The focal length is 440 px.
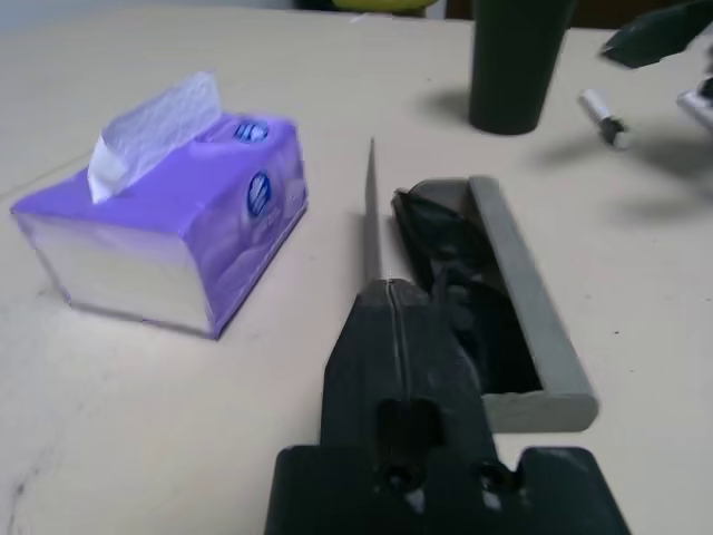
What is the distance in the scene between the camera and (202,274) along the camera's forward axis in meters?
0.191

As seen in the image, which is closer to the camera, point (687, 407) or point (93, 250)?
point (687, 407)

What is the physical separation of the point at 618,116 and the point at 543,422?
0.334 m

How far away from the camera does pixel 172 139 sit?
227mm

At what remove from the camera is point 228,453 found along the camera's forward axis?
0.170m

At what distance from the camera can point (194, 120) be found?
240mm

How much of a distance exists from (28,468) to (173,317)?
80mm

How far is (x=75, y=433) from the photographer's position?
18.0 cm

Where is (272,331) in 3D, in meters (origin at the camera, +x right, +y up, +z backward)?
(-0.042, -0.032, -0.217)

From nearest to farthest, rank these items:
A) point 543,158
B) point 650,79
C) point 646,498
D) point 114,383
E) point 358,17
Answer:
point 646,498
point 114,383
point 543,158
point 650,79
point 358,17

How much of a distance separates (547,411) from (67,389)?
0.673ft

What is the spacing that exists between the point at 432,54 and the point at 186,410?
1.719 feet

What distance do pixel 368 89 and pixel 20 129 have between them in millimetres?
351

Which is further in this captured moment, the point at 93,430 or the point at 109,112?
the point at 109,112

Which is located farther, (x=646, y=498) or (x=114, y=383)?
(x=114, y=383)

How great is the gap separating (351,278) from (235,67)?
42.7 cm

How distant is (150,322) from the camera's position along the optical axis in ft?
0.734

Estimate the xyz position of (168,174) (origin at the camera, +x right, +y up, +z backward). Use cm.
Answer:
(-9.0, 4.4, -20.9)

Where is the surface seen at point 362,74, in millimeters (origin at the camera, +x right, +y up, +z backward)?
(6, 223, -507)

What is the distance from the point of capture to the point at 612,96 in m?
0.419

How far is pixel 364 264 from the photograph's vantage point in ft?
0.823

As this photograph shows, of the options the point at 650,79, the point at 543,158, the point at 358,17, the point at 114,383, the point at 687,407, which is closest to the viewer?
the point at 687,407

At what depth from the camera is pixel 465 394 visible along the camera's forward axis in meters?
0.078
